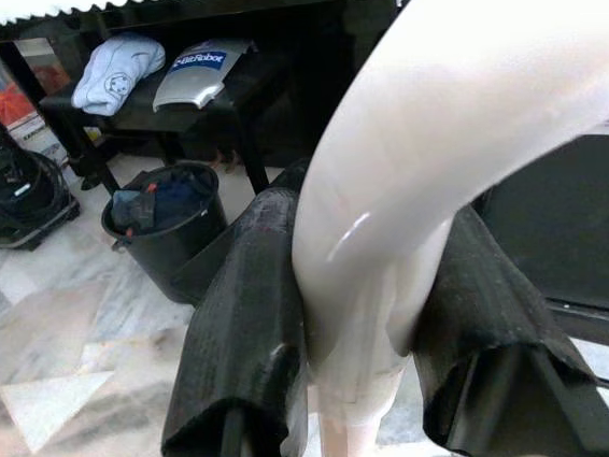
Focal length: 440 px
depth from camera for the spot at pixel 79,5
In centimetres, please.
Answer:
102.6 centimetres from the camera.
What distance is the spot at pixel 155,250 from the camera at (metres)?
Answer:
About 0.999 metres.
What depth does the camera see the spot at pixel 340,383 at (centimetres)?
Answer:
Roughly 8.3 centimetres.
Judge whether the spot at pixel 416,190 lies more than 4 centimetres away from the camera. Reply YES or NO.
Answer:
YES
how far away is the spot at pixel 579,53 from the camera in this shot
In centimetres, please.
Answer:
The depth is 6.0 centimetres.
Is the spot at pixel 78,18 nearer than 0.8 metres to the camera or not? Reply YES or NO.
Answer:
NO
